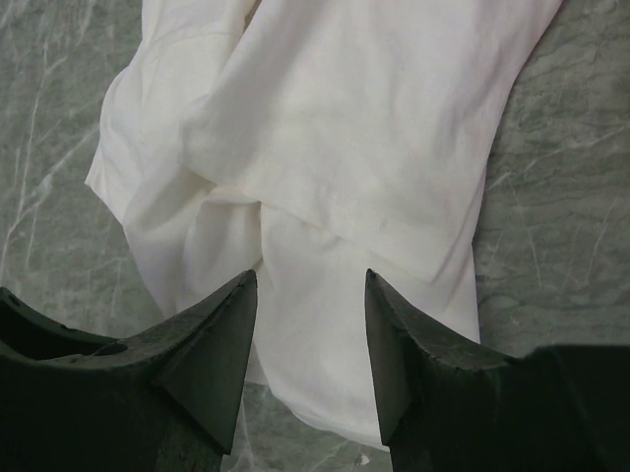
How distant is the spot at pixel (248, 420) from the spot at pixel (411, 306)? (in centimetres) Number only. 23.0
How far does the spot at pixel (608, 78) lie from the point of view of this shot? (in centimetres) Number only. 20.7
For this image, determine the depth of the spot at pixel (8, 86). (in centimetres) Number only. 34.3
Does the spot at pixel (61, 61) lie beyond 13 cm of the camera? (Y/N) Y
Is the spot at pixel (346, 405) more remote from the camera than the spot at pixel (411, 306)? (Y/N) Y
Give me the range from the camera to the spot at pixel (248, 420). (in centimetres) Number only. 28.7
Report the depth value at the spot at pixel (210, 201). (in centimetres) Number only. 25.1
